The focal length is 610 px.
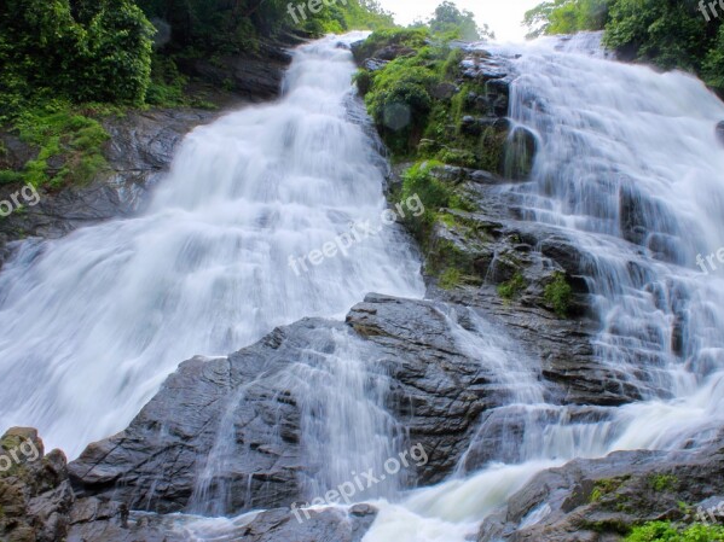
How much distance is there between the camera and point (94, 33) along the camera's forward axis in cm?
1604

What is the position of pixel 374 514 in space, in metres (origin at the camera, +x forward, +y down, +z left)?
(6.56, 2.64, -0.14)

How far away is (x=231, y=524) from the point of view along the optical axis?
6.48 metres

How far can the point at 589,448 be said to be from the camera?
7.16 metres

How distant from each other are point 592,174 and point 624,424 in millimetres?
7200

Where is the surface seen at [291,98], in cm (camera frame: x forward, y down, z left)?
(2055, -582, 235)

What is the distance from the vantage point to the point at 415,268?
12.1m

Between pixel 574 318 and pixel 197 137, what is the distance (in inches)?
433

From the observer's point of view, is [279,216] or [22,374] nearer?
[22,374]

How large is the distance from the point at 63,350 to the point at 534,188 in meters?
9.65

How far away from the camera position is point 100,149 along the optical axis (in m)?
14.8

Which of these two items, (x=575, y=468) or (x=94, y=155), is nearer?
(x=575, y=468)

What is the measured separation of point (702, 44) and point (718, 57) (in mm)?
1287

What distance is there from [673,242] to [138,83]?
14.0 meters

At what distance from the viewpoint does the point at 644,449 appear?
250 inches

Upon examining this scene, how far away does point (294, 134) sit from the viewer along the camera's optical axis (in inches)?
667

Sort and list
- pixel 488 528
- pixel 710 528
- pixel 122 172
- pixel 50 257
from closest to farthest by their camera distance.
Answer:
pixel 710 528, pixel 488 528, pixel 50 257, pixel 122 172

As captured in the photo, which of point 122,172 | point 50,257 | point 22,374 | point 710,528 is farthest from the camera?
point 122,172

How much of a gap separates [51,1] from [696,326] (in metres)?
16.4

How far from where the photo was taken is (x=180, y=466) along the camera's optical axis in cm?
707

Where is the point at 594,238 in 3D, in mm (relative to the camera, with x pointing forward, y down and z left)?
(11342, -620, -4409)

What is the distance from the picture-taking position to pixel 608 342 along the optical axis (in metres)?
9.28

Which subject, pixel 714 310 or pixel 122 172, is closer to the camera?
pixel 714 310
